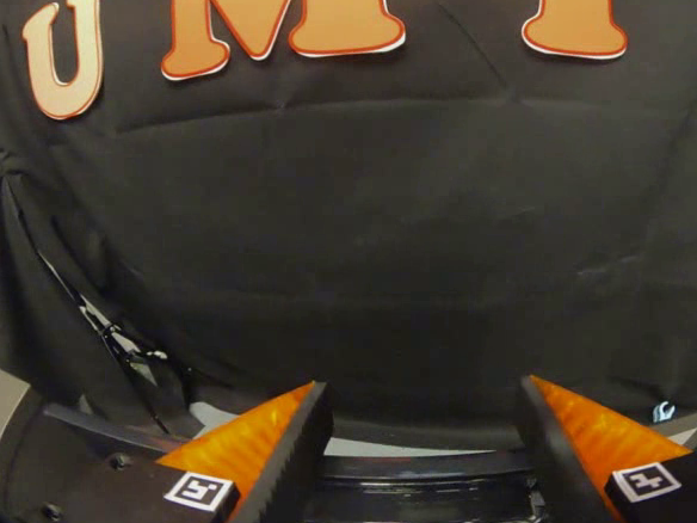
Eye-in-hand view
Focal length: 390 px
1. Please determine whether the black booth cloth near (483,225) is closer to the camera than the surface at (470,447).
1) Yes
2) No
1
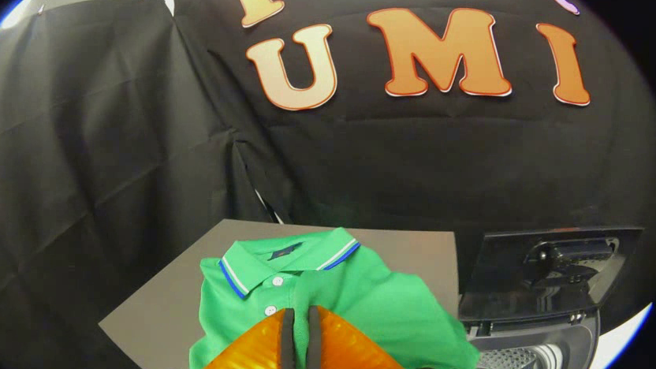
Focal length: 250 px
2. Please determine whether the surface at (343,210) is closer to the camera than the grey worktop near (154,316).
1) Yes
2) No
2
